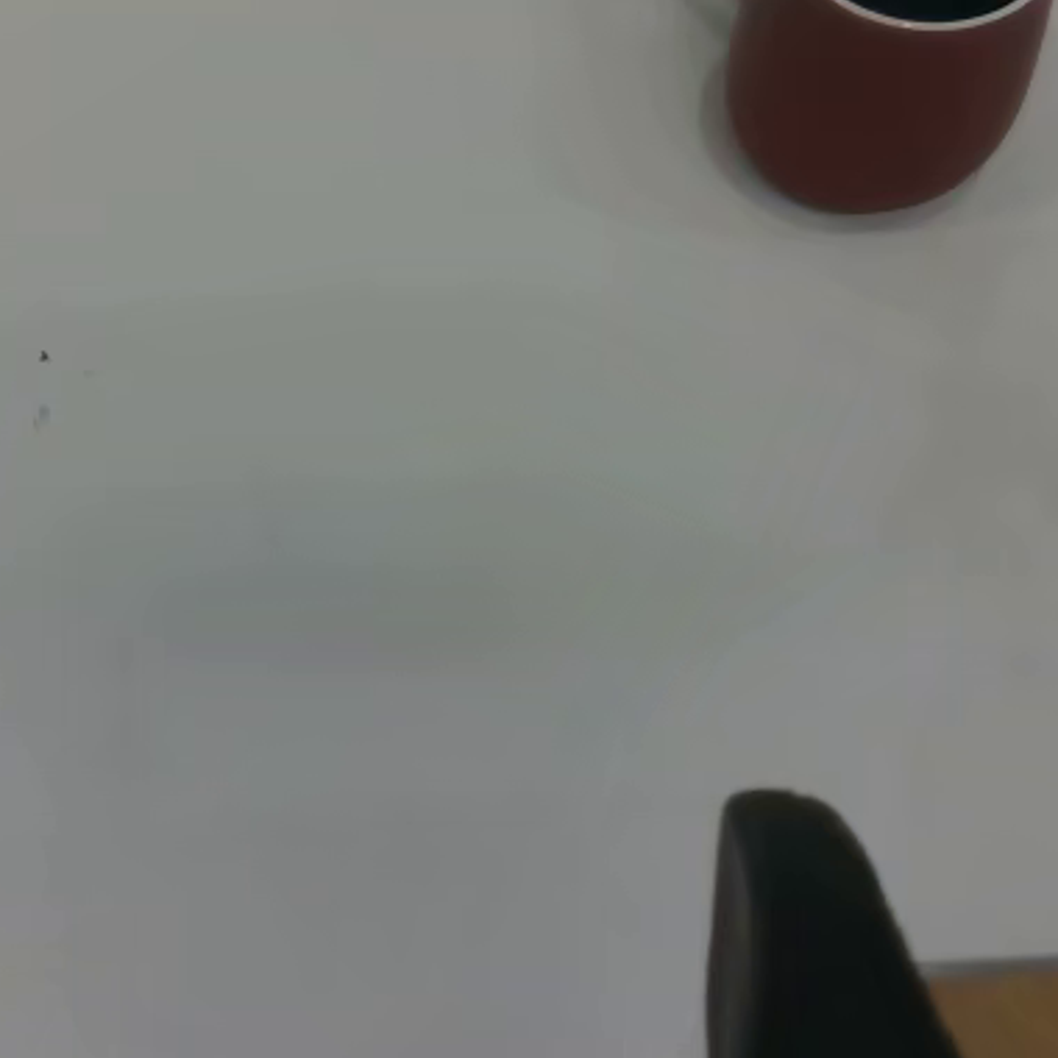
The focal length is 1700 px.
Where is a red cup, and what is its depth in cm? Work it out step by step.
Location: (864, 112)
Edge pixels: (736, 23), (1045, 23)
Span in the image = 1045 − 736 = 309 px
Actual span ≈ 9.4 cm
Distance = focal length × actual span ÷ span in the image = 1700 × 9.4 ÷ 309 = 51.7 cm
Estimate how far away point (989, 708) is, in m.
0.487
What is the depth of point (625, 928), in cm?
46.3
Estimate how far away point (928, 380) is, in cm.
53.4
